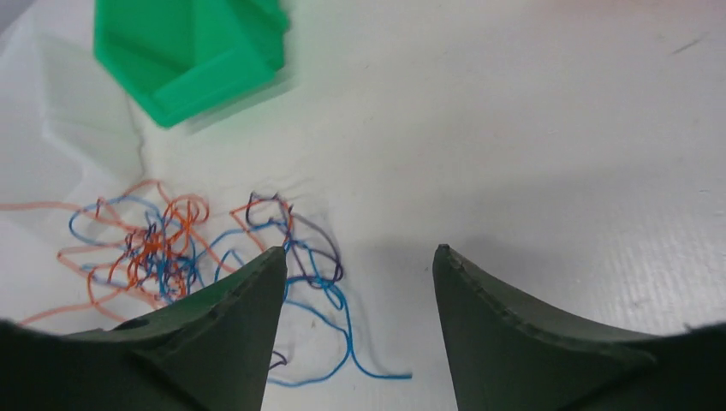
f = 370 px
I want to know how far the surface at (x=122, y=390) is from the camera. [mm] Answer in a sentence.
The camera sees the surface at (x=122, y=390) at a depth of 53 millimeters.
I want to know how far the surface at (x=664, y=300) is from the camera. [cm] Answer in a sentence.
The range from the camera to the surface at (x=664, y=300) is 15.7 centimeters.
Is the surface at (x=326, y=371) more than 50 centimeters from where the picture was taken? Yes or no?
no
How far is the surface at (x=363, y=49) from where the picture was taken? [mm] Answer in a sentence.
In this image, the depth of the surface at (x=363, y=49) is roughly 251 millimeters.
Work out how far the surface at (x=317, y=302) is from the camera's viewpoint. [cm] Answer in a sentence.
The surface at (x=317, y=302) appears at a camera distance of 24.3 centimeters.
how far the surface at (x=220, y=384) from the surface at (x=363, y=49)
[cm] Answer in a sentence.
As the crow flies, the surface at (x=220, y=384) to the surface at (x=363, y=49) is 22.6 centimeters.
